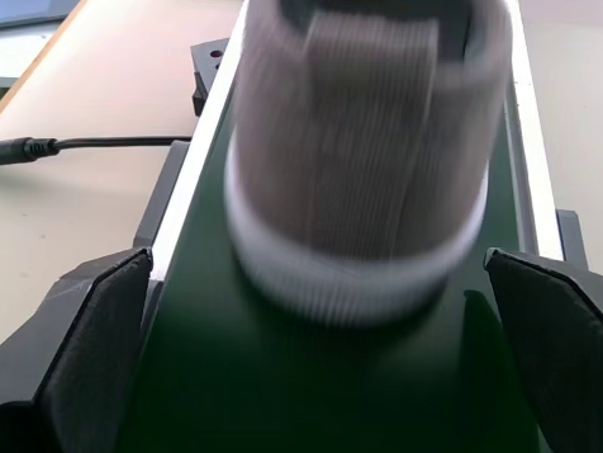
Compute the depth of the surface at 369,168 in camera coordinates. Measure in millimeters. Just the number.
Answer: 76
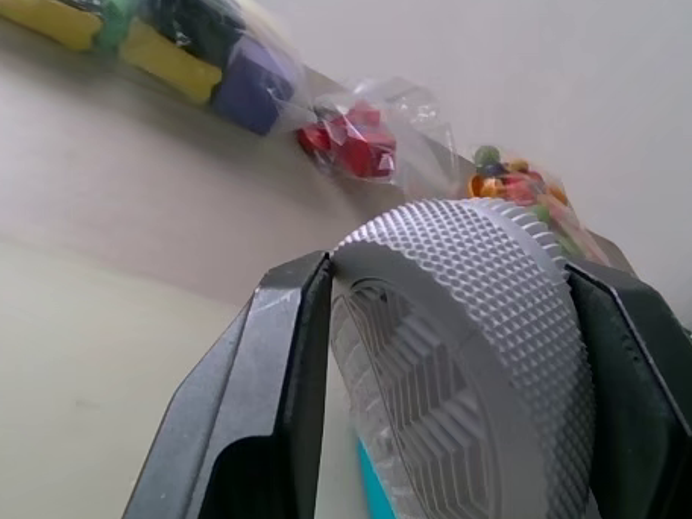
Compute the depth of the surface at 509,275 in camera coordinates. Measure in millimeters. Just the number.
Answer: 81
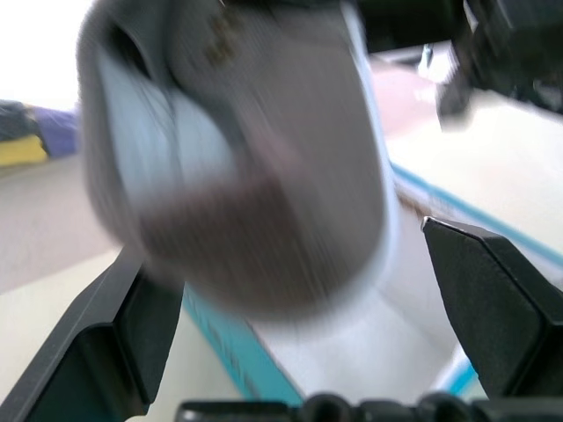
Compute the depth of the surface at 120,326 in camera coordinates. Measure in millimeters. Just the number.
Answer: 63
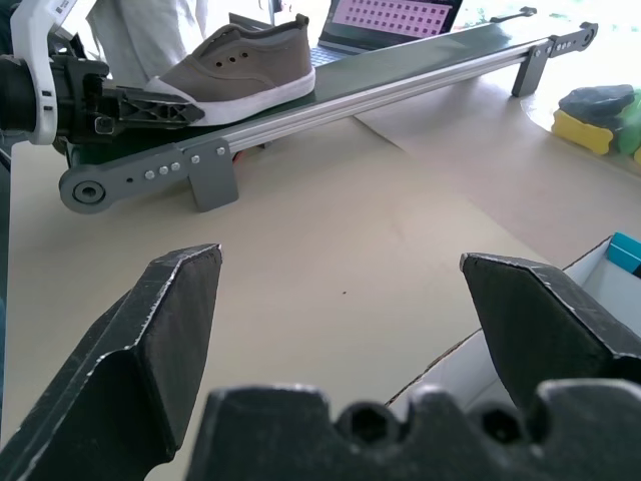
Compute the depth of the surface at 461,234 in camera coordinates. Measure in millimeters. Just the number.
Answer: 332
